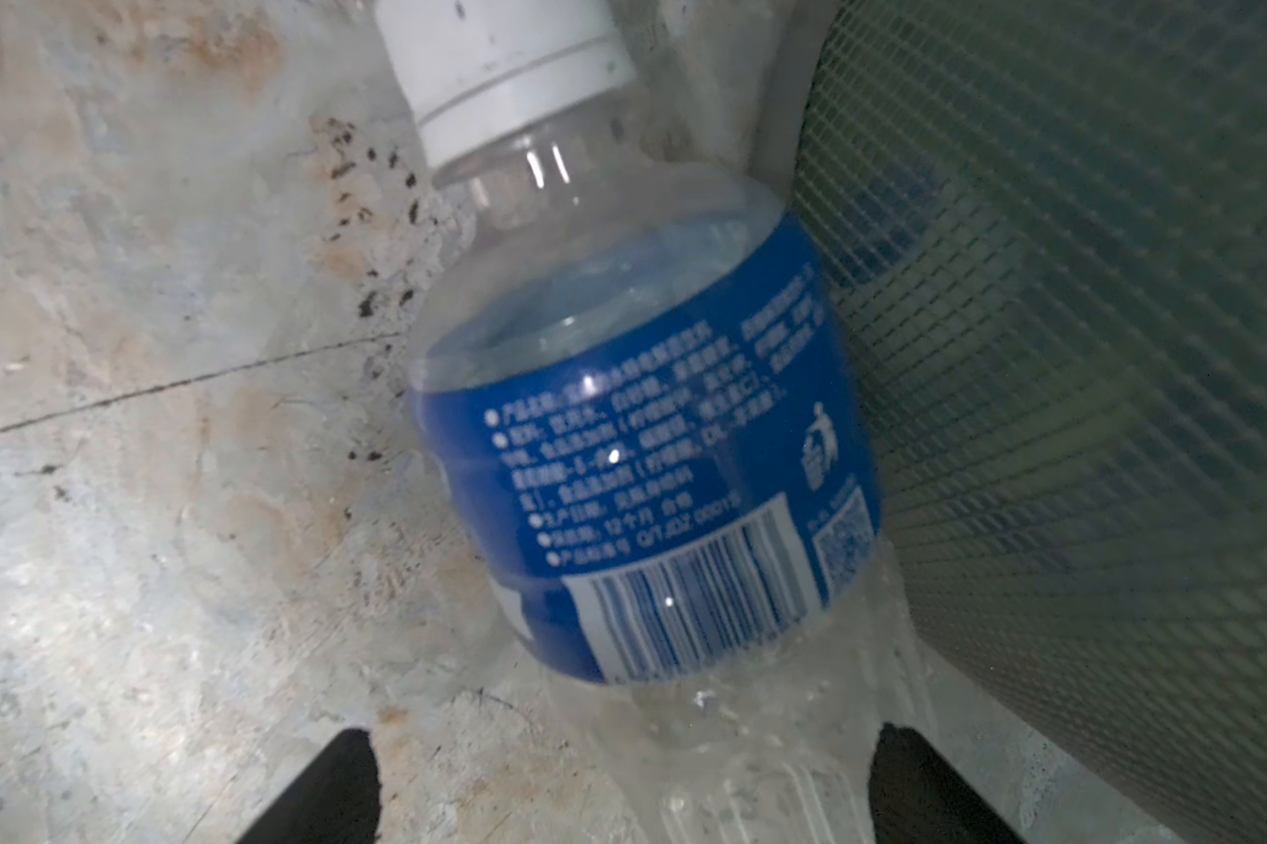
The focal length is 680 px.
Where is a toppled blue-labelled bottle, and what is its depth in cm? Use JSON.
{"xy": [639, 423], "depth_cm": 7.5}
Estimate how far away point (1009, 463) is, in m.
0.097
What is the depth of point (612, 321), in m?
0.075
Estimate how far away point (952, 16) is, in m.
0.106
